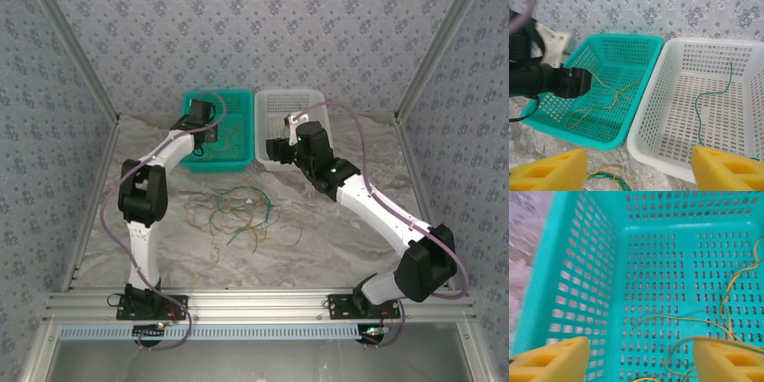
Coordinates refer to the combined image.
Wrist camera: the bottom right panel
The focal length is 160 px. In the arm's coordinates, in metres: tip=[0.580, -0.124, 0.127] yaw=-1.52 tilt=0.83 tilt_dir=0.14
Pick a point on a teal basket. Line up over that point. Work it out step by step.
Teal basket: at (585, 279)
Going straight down, the gripper lands at: (648, 347)
Offset right in the picture: about -0.058 m
Offset up in the picture: about 0.061 m
Picture right, in the arm's axes = (cos(yaw), sin(yaw)) = (cos(-1.52), sin(-1.52)) = (0.051, -0.999)
Picture up, in the arm's axes = (-sin(yaw), cos(yaw)) = (0.999, 0.051)
Move = offset right * picture right + offset up * picture up = -0.058 * (0.051, -0.999) + 0.061 * (0.999, 0.051) = (0.058, 0.061) m
Goal = tip + move = (0.580, -0.124) + (0.058, 0.061) = (0.638, -0.063) m
Distance to move = sqrt(0.058^2 + 0.061^2) = 0.084 m
Lined up before the move (within 0.02 m)? 0.084 >= 0.02, so no
